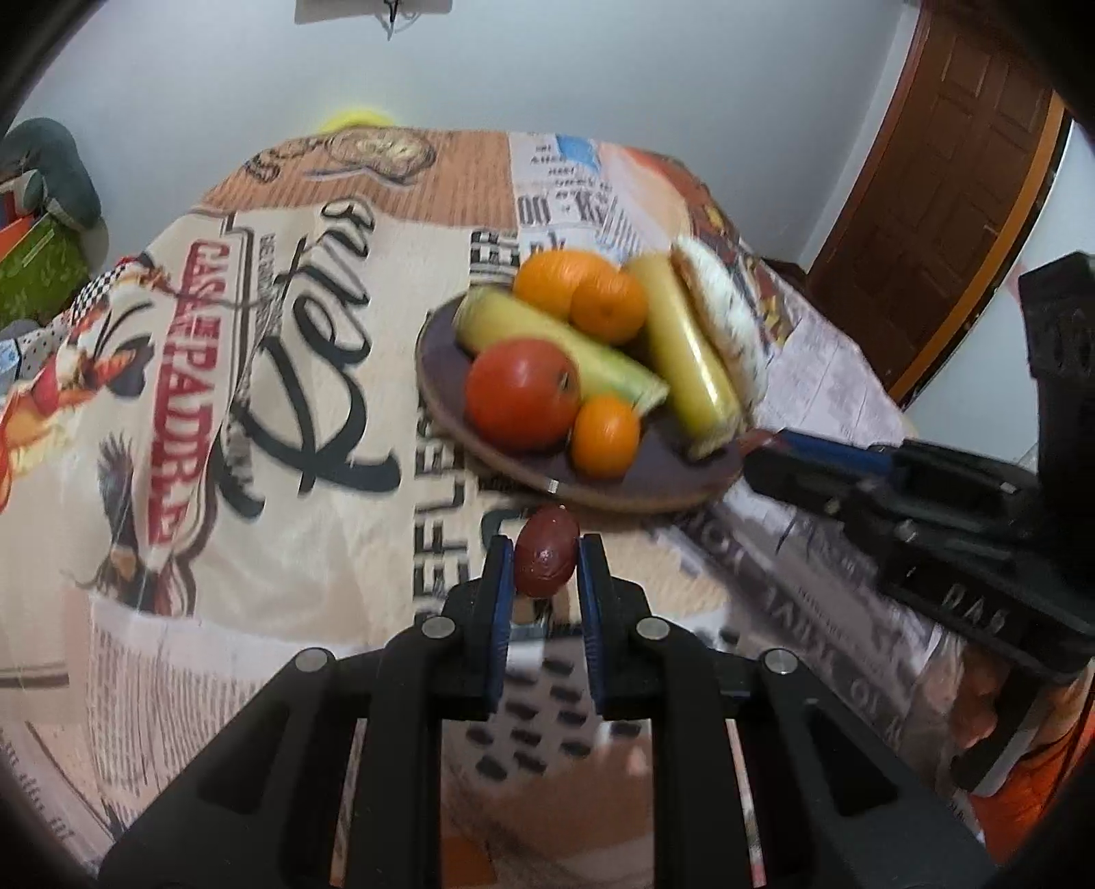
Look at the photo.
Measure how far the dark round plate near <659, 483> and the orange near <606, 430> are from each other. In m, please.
Around 0.039 meters, point to point.
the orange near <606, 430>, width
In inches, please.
My estimate is 1.1 inches.
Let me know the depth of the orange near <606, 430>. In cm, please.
That's 16.7 centimeters.
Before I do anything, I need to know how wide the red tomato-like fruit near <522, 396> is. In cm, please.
It's about 4.5 centimeters across.
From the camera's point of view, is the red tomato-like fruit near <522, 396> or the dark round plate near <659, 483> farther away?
The dark round plate is further away.
